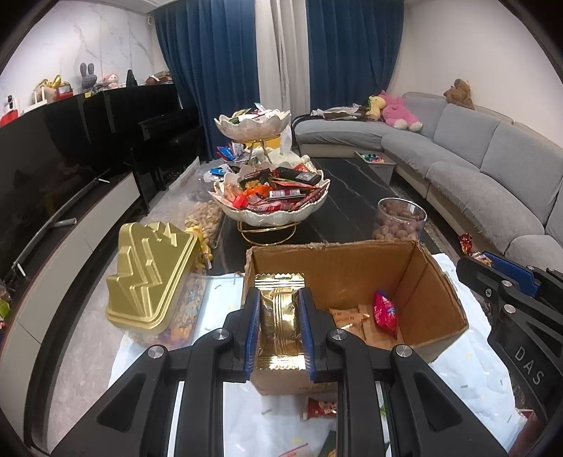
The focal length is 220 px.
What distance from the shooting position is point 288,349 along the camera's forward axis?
0.339 ft

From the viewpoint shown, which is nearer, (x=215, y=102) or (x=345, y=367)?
(x=345, y=367)

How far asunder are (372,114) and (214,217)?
216.1cm

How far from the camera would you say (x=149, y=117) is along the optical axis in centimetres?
160.7

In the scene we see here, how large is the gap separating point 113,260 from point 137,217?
448 millimetres

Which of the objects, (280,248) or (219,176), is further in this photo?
(219,176)

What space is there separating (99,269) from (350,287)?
1.401 metres

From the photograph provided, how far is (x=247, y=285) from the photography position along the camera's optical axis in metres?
0.224

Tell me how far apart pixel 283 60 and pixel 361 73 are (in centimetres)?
92.1

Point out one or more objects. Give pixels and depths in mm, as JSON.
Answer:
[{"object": "gold foil packet", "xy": [280, 316], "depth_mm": 112}, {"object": "open cardboard box", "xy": [352, 267], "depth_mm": 280}]

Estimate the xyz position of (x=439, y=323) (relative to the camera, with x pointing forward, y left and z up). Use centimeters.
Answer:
(19.6, -19.6, -10.3)

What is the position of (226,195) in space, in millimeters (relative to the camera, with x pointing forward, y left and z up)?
(479, 120, 99)

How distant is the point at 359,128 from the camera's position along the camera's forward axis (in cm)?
161.5

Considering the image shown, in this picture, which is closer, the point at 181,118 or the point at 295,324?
the point at 295,324

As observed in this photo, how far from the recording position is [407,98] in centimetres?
181.8

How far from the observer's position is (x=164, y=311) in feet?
0.823

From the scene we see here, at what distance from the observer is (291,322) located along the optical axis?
0.360ft

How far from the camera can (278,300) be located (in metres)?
0.118
